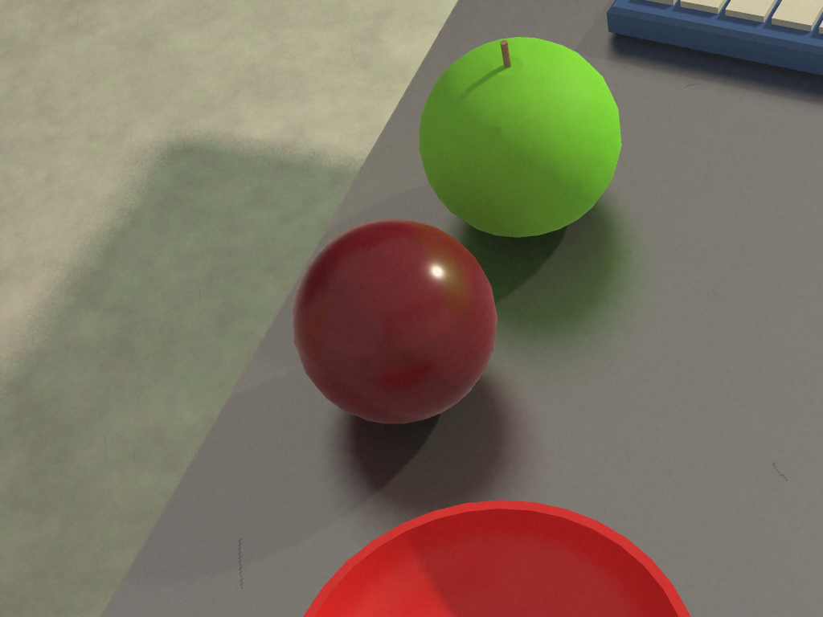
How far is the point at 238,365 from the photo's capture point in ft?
4.69

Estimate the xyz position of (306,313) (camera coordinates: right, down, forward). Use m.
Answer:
(-0.033, 0.002, 0.457)

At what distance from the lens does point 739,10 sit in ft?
1.88

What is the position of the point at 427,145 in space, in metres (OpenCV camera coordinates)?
(0.005, -0.057, 0.510)

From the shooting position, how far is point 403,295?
0.44 m

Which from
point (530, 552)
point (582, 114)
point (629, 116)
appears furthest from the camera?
point (629, 116)

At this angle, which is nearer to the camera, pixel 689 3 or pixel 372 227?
pixel 372 227

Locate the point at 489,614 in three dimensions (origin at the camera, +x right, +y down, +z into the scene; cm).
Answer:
(2.3, 9.1, 43.0)

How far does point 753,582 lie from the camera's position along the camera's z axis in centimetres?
42.8

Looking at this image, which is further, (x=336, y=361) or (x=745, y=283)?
(x=745, y=283)

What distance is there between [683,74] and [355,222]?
0.476ft

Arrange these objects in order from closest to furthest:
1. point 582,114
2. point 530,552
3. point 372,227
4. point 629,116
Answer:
point 530,552 → point 372,227 → point 582,114 → point 629,116

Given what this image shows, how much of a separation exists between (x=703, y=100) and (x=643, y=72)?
30 mm

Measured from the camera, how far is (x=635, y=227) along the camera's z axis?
1.740ft

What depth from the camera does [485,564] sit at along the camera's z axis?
433mm

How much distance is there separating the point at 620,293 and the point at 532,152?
6.1 centimetres

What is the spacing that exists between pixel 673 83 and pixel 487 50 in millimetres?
104

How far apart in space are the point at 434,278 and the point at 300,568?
0.10m

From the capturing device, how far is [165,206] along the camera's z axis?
1603mm

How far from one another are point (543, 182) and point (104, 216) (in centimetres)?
118.1

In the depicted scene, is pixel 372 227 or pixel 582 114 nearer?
pixel 372 227

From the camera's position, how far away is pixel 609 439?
1.543ft

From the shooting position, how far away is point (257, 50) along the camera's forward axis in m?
1.76
